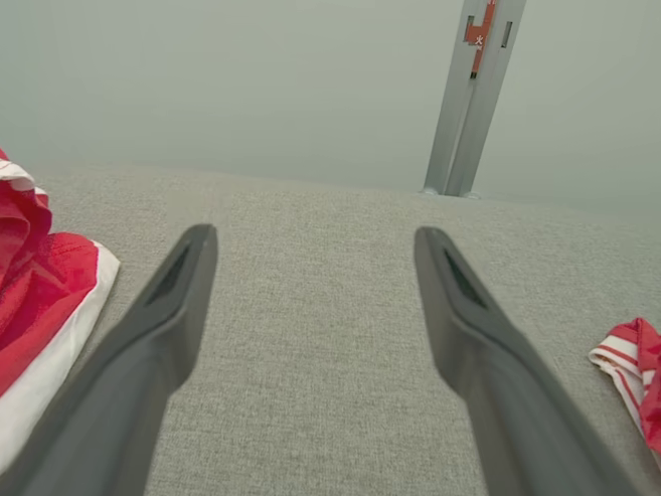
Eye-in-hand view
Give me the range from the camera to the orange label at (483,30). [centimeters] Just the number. 67.2
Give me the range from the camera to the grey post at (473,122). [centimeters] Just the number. 74.4
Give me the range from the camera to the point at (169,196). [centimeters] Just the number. 41.4
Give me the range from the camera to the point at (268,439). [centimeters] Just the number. 23.1
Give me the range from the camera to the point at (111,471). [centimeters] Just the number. 6.2
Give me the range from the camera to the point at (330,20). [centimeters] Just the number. 66.2
